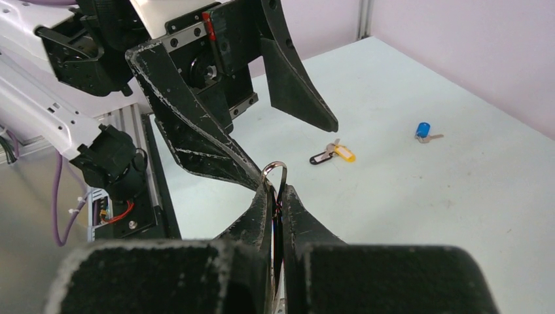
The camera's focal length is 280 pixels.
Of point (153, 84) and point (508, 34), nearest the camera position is point (153, 84).
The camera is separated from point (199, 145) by 8.2 in.
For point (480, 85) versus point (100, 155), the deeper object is point (480, 85).
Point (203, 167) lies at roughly 8.6 in from the camera.
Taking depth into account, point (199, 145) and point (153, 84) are 2.2 in apart.
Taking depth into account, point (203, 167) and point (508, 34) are 25.6 in apart.
